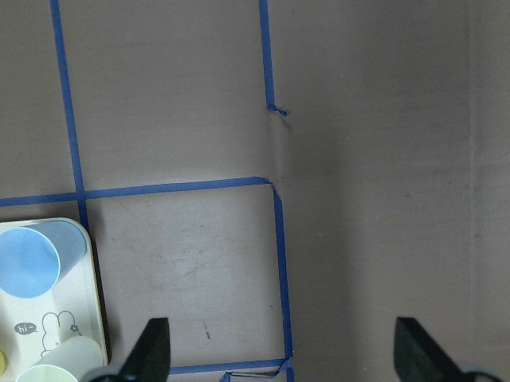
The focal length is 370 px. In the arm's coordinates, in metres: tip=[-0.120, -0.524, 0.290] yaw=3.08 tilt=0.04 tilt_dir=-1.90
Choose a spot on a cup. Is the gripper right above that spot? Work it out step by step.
Cup: at (40, 252)
Going straight down, the gripper lands at: (266, 220)
Offset right in the picture ≈ -0.277 m
Offset up in the picture ≈ -0.032 m
Picture right, in the arm's axes = (cos(yaw), sin(yaw)) = (cos(3.08), sin(3.08)) = (-0.998, 0.062)
Picture up, in the arm's axes = (-sin(yaw), cos(yaw)) = (-0.062, -0.998)
Move = offset right * picture right + offset up * picture up = -0.277 * (-0.998, 0.062) + (-0.032) * (-0.062, -0.998) = (0.278, 0.015) m
Goal = tip + move = (-0.120, -0.524) + (0.278, 0.015) = (0.158, -0.509) m
Length of the move = sqrt(0.278^2 + 0.015^2) = 0.278 m
Lined up (within 0.02 m)? 0.278 >= 0.02, so no
